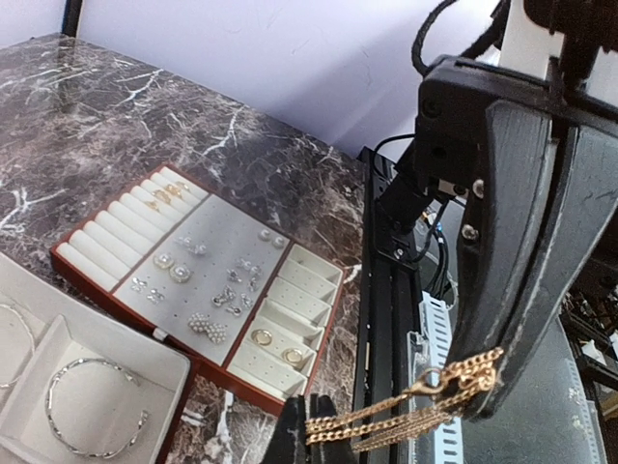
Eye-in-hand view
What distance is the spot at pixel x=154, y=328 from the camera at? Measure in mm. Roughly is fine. 195
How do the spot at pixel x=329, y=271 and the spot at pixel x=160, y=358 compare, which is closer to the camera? spot at pixel x=160, y=358
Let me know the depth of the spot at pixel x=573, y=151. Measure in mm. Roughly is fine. 62
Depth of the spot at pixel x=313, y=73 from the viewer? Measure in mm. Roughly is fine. 562
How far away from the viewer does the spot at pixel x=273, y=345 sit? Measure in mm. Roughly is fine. 235
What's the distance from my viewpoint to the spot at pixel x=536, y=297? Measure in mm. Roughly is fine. 58
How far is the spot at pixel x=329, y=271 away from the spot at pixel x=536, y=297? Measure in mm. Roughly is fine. 254
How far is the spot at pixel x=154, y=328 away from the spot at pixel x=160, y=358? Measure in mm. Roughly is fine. 41
